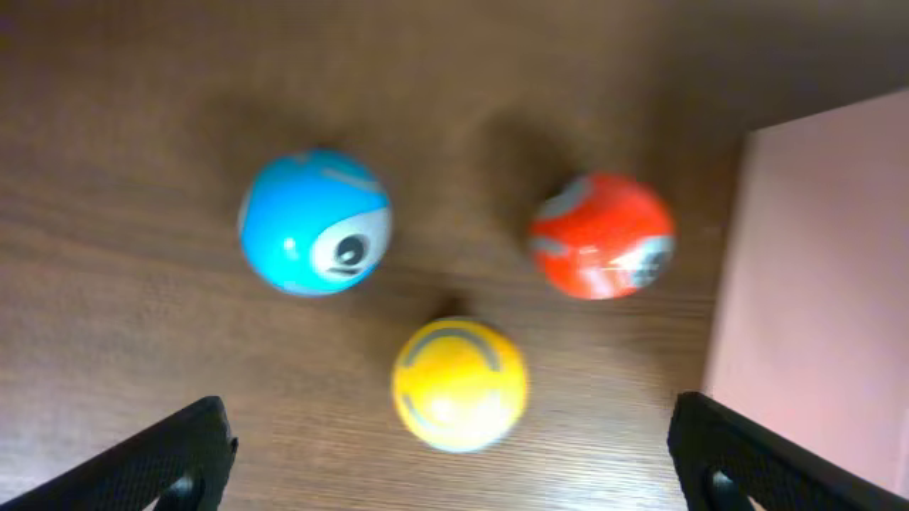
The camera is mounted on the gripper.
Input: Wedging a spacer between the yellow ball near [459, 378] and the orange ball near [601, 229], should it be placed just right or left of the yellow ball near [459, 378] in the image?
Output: right
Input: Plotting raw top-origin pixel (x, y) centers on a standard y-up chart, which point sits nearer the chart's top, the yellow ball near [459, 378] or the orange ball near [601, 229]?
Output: the yellow ball
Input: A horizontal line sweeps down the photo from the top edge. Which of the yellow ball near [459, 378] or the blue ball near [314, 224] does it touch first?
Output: the blue ball
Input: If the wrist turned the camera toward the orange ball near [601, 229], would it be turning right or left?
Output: right
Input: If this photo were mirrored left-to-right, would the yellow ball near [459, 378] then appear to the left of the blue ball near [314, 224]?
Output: yes
